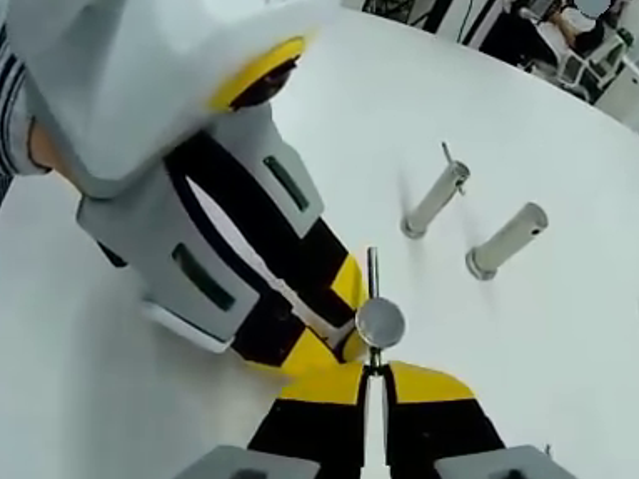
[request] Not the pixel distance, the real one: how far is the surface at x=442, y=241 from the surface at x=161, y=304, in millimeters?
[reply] roughly 195 millimeters
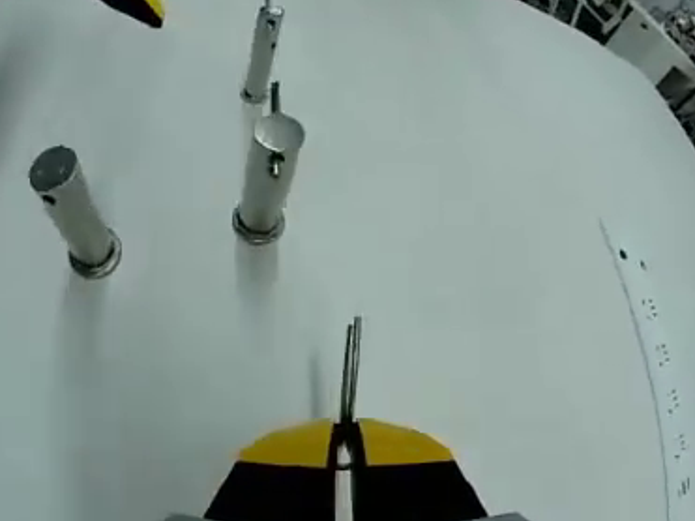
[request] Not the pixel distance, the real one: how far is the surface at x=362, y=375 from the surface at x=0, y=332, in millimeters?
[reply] roughly 170 millimeters
